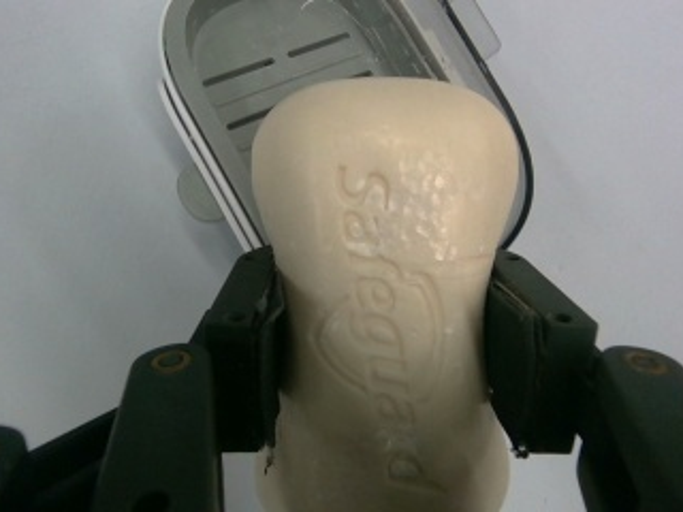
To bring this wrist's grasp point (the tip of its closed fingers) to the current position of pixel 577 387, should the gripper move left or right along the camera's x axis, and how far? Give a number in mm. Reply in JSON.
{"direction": "right", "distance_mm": 27}

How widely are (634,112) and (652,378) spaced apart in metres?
0.185

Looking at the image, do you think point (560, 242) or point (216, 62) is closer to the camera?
point (216, 62)

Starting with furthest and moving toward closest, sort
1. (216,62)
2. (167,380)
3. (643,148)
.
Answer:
(643,148)
(216,62)
(167,380)

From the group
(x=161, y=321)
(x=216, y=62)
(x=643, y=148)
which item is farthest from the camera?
(x=643, y=148)

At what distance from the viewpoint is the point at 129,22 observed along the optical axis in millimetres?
188

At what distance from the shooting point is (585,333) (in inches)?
2.67

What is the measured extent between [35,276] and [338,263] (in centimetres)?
15.5

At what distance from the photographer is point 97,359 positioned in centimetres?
17.6

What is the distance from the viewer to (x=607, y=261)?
19.6 centimetres

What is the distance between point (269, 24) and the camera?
15.8 cm

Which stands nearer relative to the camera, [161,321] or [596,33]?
[161,321]

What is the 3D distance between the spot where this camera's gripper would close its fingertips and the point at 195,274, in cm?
9.5

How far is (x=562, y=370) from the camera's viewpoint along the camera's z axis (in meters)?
0.069

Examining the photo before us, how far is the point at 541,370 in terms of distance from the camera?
0.070 meters

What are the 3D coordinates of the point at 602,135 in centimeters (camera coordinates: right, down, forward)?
(11.4, -5.3, 20.2)

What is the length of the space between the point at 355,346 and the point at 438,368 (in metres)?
0.014

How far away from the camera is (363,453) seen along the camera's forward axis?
7.5 cm

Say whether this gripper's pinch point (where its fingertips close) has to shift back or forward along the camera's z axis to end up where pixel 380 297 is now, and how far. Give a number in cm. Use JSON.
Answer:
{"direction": "back", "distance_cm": 3.8}

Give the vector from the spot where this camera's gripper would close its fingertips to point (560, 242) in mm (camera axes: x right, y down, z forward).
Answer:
(84, -12, 83)

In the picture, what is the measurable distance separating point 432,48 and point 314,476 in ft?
0.450

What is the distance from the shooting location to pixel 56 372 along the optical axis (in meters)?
0.174

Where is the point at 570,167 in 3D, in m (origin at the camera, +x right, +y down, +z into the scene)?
(0.098, -0.038, 0.199)

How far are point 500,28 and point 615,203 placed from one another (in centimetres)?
9.1

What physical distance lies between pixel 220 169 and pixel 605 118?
6.68 inches

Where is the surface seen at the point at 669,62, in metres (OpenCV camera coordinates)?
(0.148, -0.087, 0.208)

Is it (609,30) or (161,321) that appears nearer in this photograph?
(161,321)
